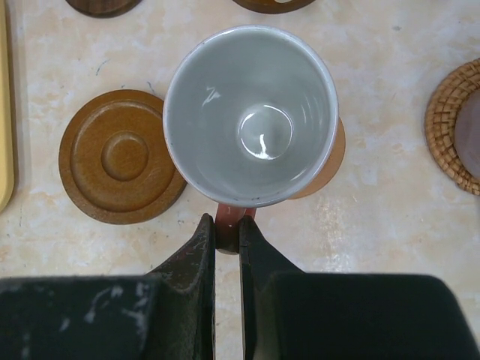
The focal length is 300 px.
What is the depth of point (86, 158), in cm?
23.7
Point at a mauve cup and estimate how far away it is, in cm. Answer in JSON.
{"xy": [250, 109], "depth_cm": 13.5}
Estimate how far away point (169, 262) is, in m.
0.090
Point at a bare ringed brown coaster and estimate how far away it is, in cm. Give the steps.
Pixel: (121, 176)
Opposite edges: (100, 96), (135, 222)
Size in the image = sqrt((135 - 100)^2 + (222 - 96)^2) = 131 px
Physical size: about 10.6 cm
Depth = focal length * physical size / size in the image = 300 * 10.6 / 131 = 24.3 cm
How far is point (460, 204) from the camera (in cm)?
21.5
